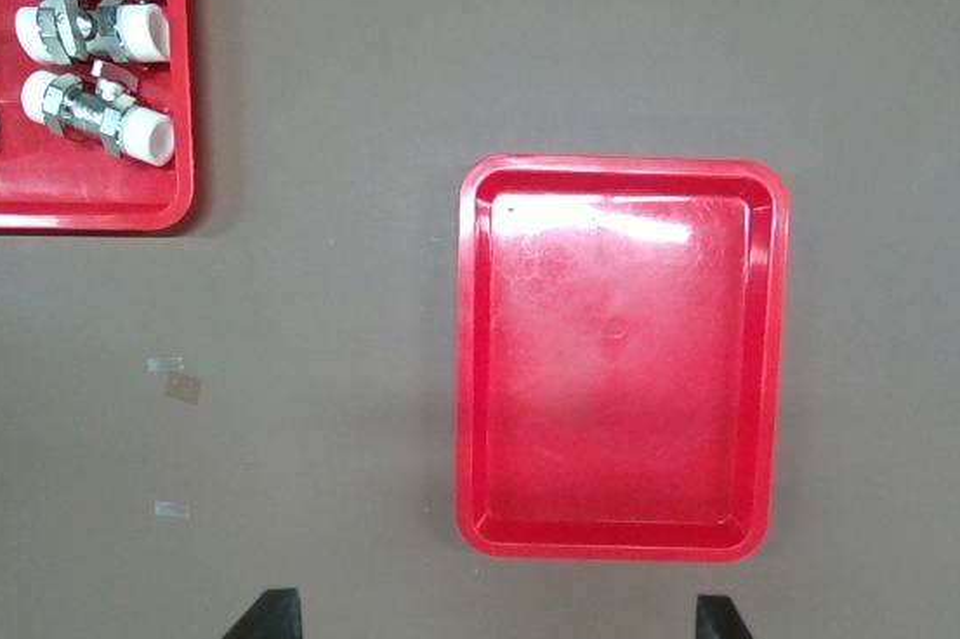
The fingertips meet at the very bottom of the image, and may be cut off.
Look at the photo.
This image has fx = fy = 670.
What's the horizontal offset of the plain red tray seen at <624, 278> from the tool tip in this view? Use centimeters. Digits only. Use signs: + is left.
-7.8
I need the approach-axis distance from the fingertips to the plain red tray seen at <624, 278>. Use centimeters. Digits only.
41.8
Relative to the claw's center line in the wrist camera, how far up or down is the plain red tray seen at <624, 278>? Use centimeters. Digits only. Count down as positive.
-8.4
